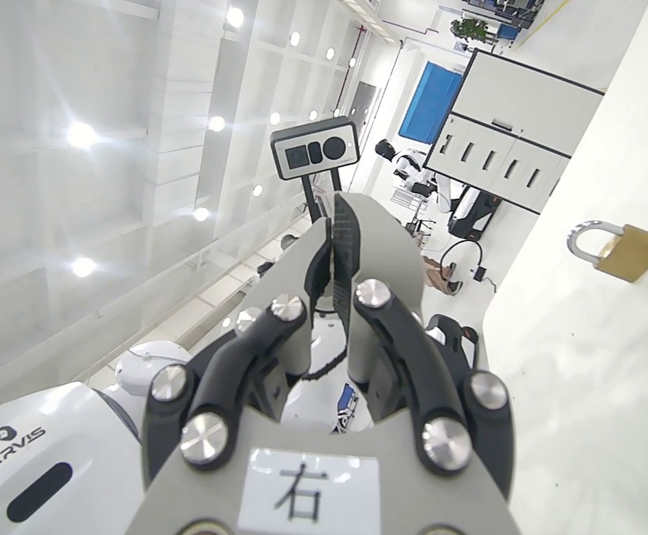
The padlock at <619, 251> or the point at <250, 444>: which one is farther away from the camera?
(1) the point at <250, 444>
(2) the padlock at <619, 251>
(2)
how far away is the point at <380, 227> from the camera in this shot
(1) 0.7 feet
(2) 0.4 feet
(2)
Is the point at <144, 228> out past 6 feet from the camera?
(1) Yes
(2) No
(1)
